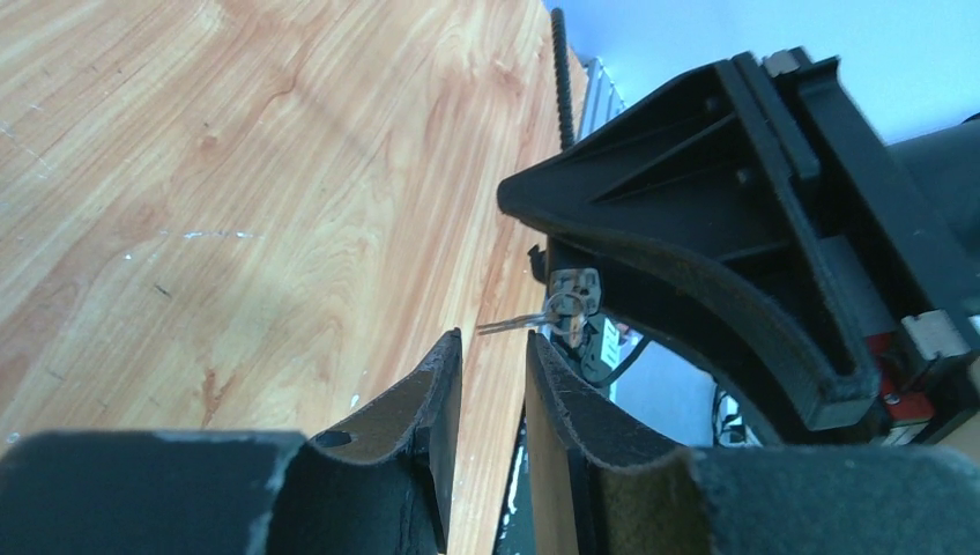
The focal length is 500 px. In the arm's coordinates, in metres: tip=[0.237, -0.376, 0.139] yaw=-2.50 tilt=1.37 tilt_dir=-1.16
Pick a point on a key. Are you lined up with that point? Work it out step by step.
Key: pixel (566, 305)
Where the gripper would land, going straight down: (494, 340)
Offset right in the image ≈ 0.021 m
Offset up in the image ≈ 0.013 m
Image right, in the arm's axes = (cos(yaw), sin(yaw)) = (cos(-2.50), sin(-2.50)) = (-0.801, -0.598)
Image up, in the arm's axes = (-sin(yaw), cos(yaw)) = (0.598, -0.801)
Move = offset right × image right + offset up × image up = 0.021 × (-0.801, -0.598) + 0.013 × (0.598, -0.801) = (-0.009, -0.023) m
Goal = tip + move = (0.237, -0.376) + (-0.009, -0.023) = (0.228, -0.399) m
Distance to move = √((-0.009)² + (-0.023)²) = 0.025 m
Lined up (within 0.02 m)? 0.025 ≥ 0.02, so no
